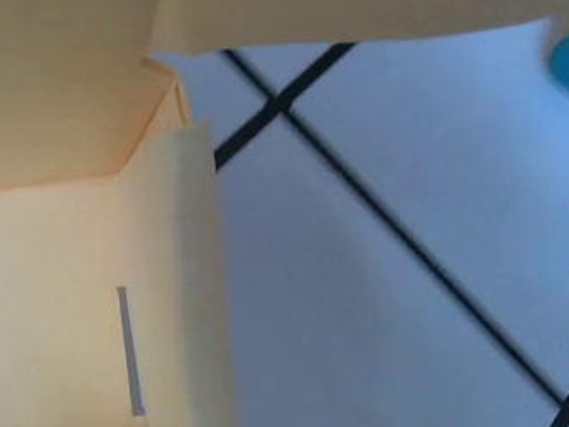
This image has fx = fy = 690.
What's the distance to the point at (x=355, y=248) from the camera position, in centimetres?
15.7 cm.

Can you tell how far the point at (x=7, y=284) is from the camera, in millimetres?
114 mm.

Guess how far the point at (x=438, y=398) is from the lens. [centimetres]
15.3 cm.

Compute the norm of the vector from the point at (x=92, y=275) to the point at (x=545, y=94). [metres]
0.141 m.

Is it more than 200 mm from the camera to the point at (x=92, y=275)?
No.

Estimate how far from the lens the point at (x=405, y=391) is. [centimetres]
15.0 cm.

